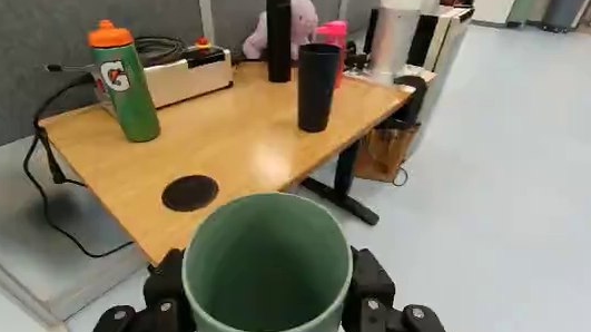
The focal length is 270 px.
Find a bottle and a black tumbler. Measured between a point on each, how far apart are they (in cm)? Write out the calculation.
Bottle: pixel (119, 71), depth ≈ 47.0 cm
Black tumbler: pixel (319, 58), depth ≈ 49.6 cm
Offset across the image ≈ 36.2 cm
Depth offset = 49.6 - 47.0 = 2.6 cm
Distance = √(offset across the image² + depth offset²) = √(36.2² + 2.6²) = 36.3 cm
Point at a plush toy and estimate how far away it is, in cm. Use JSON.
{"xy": [304, 19], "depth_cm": 87.5}
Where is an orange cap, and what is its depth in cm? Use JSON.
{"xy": [109, 36], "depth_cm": 44.1}
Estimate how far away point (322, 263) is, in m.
0.155
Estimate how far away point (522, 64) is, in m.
3.466
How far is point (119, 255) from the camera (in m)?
1.020
